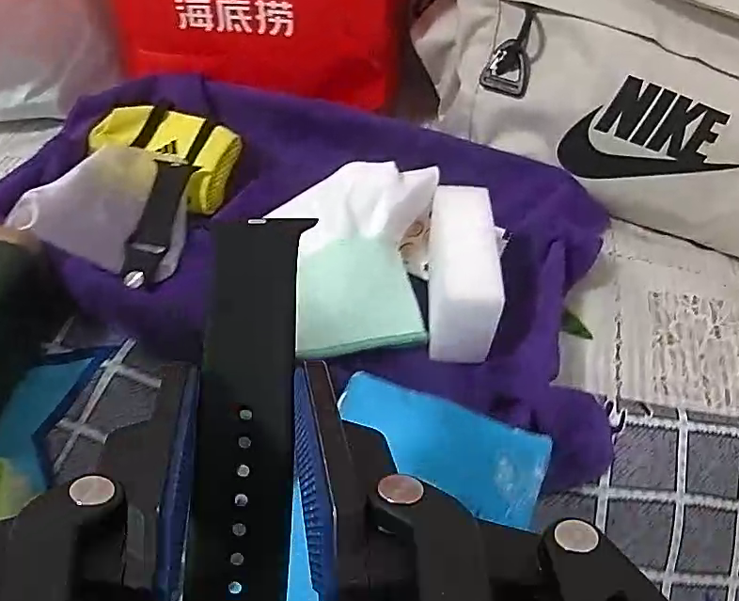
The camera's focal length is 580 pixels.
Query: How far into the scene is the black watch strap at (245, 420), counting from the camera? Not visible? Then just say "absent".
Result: About 0.115 m
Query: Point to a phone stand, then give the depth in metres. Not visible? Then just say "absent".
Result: absent
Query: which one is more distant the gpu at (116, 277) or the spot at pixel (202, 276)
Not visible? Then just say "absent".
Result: absent
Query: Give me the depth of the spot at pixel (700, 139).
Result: About 0.333 m
